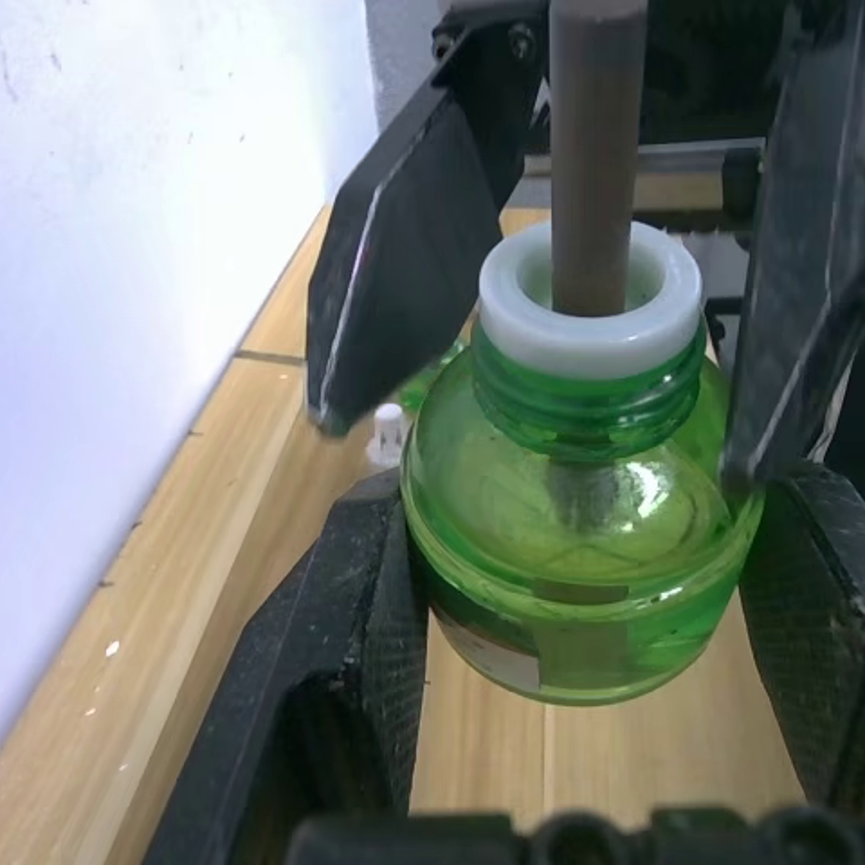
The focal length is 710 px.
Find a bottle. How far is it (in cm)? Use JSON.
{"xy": [581, 545], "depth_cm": 6.9}
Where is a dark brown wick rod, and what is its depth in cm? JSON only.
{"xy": [597, 35], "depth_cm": 5.1}
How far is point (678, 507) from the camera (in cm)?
6.9
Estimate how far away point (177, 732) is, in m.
0.255
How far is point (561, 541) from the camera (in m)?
0.069
